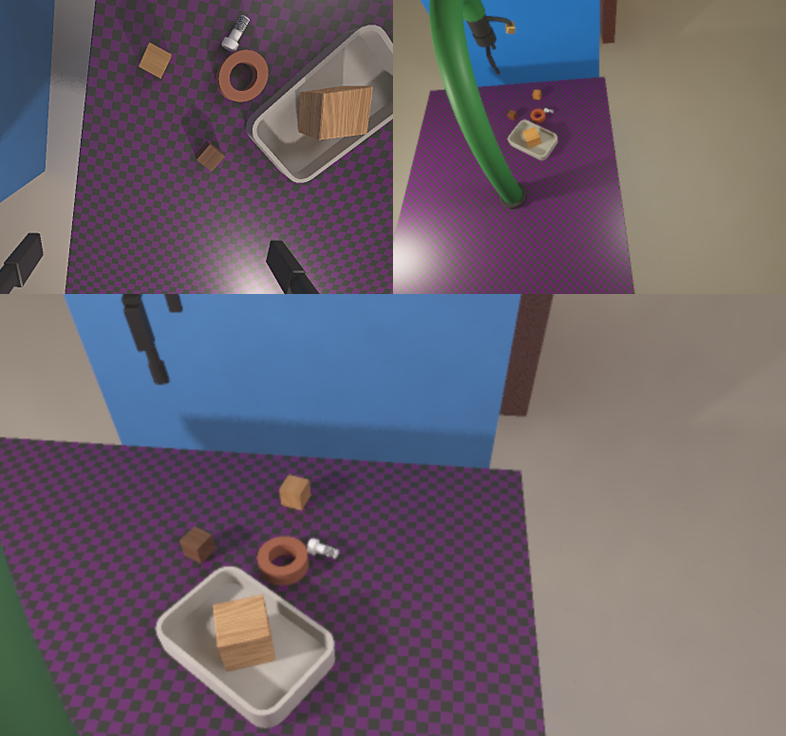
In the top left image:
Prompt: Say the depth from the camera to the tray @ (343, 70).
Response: 0.352 m.

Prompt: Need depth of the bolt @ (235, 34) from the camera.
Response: 0.316 m.

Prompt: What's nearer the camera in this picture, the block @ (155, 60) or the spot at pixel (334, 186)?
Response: The block @ (155, 60).

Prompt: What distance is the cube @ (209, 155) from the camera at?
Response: 0.334 m.

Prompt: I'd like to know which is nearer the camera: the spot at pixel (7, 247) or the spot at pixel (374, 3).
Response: The spot at pixel (374, 3).

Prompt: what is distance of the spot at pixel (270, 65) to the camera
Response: 0.344 m.

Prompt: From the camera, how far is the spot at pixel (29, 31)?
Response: 0.752 m.

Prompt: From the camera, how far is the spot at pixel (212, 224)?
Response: 0.386 m.

